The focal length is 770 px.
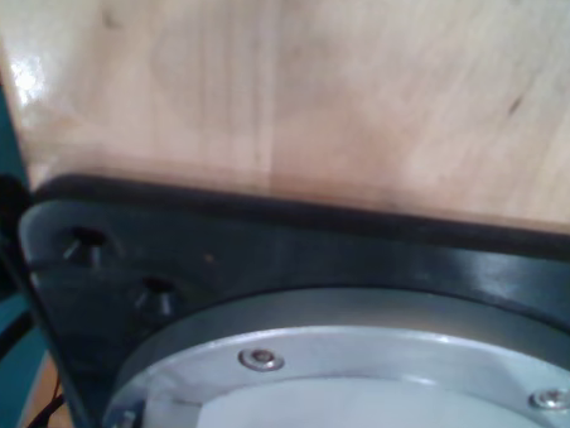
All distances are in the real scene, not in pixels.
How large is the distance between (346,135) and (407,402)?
0.049 meters

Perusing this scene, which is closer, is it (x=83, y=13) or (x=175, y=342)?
(x=83, y=13)

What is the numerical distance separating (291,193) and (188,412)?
5.2 cm

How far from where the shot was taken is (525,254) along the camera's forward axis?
4.82 inches

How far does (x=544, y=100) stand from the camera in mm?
107

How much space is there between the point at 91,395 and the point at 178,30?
0.095m

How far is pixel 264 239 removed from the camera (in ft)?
0.414

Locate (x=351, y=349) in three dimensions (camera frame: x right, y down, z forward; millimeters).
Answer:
(11, 23, 130)

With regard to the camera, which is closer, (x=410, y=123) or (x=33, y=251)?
(x=410, y=123)

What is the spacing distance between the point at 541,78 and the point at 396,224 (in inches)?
1.27

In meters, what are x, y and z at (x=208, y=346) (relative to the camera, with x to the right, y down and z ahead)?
(-0.014, 0.024, 0.135)

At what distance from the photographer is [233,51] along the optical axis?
0.106 metres

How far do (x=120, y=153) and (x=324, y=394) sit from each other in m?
0.055

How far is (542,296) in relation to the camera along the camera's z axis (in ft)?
0.420

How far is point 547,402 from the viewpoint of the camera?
0.136 metres

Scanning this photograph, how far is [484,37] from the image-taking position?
0.101m

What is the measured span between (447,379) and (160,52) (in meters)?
0.073

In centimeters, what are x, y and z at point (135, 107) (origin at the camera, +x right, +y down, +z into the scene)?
(-2.3, -1.6, 11.5)

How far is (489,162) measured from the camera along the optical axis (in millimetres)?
116

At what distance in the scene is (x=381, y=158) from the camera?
0.118m

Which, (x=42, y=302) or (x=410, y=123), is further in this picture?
(x=42, y=302)
